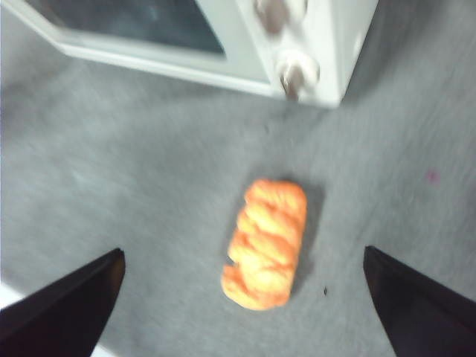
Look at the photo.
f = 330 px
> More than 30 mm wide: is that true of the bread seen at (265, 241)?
yep
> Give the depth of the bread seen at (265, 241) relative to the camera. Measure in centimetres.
Its depth is about 27.4 cm.
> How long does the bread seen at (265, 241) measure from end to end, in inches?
About 4.3 in, I think.
